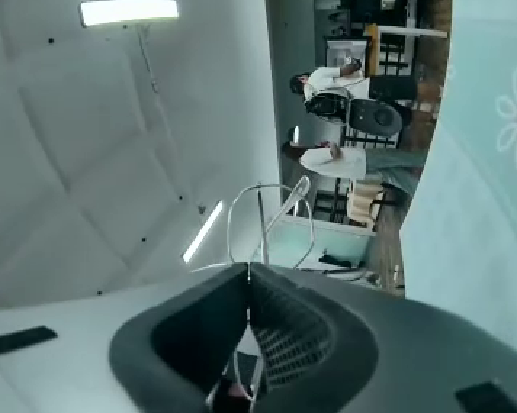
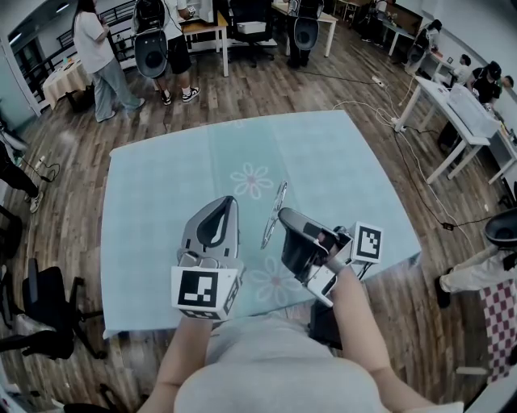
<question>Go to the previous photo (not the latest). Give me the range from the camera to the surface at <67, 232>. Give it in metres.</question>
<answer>2.1</answer>
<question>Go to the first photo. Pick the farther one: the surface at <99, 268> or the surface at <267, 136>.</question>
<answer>surface at <267, 136></answer>
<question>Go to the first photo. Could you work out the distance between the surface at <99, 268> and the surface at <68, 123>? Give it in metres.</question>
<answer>1.9</answer>
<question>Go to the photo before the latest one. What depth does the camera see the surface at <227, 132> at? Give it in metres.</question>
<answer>3.9</answer>
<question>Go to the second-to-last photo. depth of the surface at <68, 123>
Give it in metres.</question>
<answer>1.8</answer>
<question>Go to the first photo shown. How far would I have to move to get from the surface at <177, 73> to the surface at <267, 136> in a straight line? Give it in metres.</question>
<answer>1.9</answer>
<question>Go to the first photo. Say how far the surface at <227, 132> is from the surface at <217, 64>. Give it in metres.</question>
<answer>1.2</answer>
